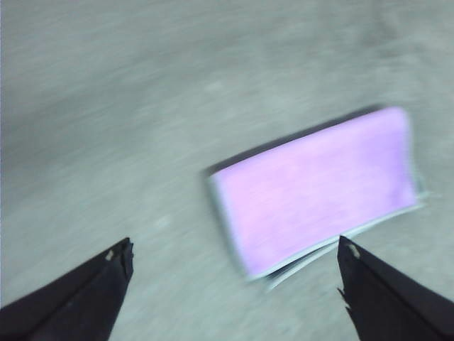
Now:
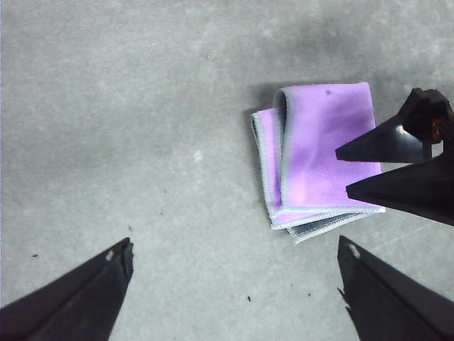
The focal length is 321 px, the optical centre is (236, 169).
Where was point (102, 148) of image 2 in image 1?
[64, 234]
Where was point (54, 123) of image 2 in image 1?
[11, 220]
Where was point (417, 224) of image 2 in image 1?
[379, 244]
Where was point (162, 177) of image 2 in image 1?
hidden
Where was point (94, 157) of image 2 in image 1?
[57, 245]
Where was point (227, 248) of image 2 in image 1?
[202, 305]
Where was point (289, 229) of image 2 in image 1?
[259, 277]
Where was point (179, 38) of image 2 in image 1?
[126, 107]
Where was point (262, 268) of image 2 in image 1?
[238, 317]
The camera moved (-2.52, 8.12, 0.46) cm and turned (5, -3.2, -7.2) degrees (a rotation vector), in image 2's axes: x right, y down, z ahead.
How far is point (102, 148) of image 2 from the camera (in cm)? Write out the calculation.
Match in image 1: (64, 234)
Lens distortion: small
Without the rotation = (64, 234) rotated by (-5, 3.2, 7.2) degrees = (75, 240)
Parallax in y = 240 - 148 = 92 px
Pixels from centre = 240 - 169 = 71 px
Depth = (focal length · move down - pixels from centre · move ahead) / parallax = (321 · 8.12 - 71 · 0.46) / 92 = (2606.52 - 32.66) / 92 = 2573.86 / 92 = 28.0 cm
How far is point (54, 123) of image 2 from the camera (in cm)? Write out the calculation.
Match in image 1: (11, 220)
Lens distortion: small
Without the rotation = (11, 220) rotated by (-5, 3.2, 7.2) degrees = (28, 220)
Parallax in y = 220 - 123 = 97 px
Pixels from centre = 220 - 169 = 51 px
Depth = (focal length · move down - pixels from centre · move ahead) / parallax = (321 · 8.12 - 51 · 0.46) / 97 = (2606.52 - 23.46) / 97 = 2583.06 / 97 = 26.6 cm
